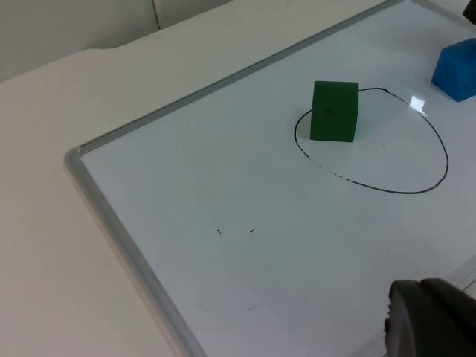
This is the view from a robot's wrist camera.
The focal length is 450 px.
Was the camera aimed too far right to have the blue cube near 455,72 centred?
No.

After the wrist spins the camera half a turn around its viewing axis, where would the green cube near 336,98 be relative to the blue cube near 455,72: left or right?
Right.

